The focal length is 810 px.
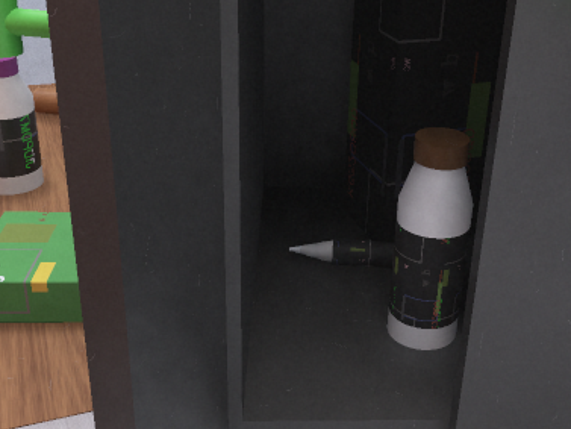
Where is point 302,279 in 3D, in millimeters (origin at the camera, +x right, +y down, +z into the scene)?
(11, 43, 539)

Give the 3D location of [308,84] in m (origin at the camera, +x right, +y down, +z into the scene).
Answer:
(0.018, -0.101, 0.625)

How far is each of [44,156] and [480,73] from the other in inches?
15.85

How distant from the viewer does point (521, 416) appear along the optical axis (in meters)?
0.398

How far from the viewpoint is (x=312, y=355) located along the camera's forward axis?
46.7cm

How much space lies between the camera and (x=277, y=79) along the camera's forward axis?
62.3cm

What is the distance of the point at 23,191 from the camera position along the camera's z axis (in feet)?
2.216

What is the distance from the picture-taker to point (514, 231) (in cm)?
34.9

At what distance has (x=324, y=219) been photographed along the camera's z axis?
61.6 centimetres

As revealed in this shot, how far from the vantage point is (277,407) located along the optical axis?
0.428 meters

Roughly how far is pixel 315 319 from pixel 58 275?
6.24 inches

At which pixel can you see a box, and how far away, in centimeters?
(23, 272), 51.2 centimeters

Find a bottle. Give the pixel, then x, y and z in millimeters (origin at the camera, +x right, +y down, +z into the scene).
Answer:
(430,241), at (80, 15, 438)

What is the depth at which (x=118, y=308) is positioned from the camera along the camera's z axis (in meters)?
0.255
